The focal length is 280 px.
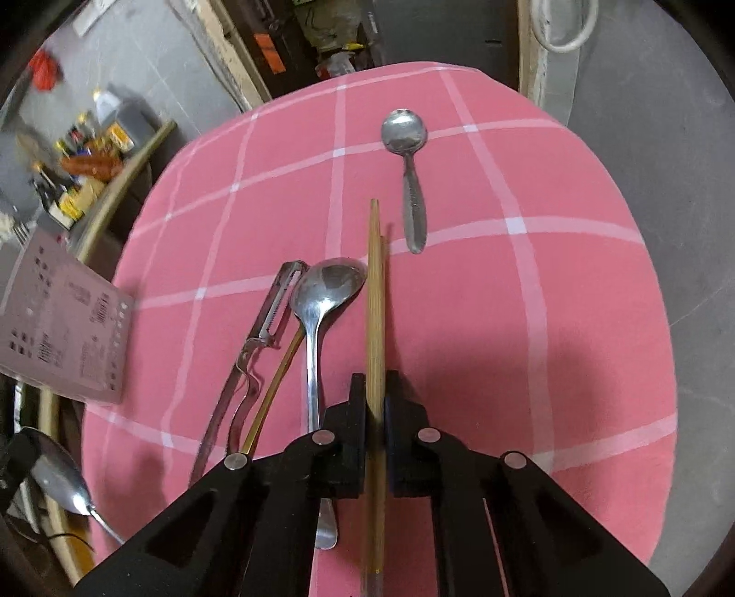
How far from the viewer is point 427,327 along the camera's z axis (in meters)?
0.108

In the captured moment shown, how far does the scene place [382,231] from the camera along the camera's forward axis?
13.8cm

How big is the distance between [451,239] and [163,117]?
0.813 metres

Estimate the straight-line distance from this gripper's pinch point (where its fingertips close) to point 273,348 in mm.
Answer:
50

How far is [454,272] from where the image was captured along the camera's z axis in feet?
0.369

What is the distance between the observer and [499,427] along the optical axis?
0.277 feet

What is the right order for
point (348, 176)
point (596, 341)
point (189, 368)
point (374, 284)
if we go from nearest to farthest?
point (596, 341)
point (374, 284)
point (189, 368)
point (348, 176)

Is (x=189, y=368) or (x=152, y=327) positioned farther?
(x=152, y=327)

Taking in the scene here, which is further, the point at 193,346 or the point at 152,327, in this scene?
the point at 152,327

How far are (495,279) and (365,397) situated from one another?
2.64 inches

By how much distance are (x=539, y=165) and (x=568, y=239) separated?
0.183 feet

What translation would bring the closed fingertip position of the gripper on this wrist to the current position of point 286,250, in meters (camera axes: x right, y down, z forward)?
(-0.048, -0.069, 0.024)

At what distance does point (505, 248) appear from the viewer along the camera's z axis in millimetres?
106

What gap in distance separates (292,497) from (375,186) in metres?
0.154

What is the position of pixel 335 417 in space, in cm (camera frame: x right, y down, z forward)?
(-1.1, 3.5, 8.7)

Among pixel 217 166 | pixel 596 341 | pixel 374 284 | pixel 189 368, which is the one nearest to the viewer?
pixel 596 341

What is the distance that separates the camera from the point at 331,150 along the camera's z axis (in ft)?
0.579

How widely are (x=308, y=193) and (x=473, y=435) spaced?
0.161 metres

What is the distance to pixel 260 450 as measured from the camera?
10.8 cm

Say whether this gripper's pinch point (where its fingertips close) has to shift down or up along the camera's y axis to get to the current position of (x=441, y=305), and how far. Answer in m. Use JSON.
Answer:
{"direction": "up", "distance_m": 0.038}

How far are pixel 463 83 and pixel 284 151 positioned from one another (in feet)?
0.514

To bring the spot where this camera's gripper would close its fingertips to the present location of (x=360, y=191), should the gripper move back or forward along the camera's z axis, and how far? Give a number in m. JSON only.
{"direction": "forward", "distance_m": 0.025}

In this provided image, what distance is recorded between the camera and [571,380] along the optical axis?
0.260 feet

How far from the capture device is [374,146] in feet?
0.548

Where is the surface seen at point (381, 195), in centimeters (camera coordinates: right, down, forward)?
(0.7, -6.3, 14.9)

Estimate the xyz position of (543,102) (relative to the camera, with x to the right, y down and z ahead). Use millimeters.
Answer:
(465, -550, 486)
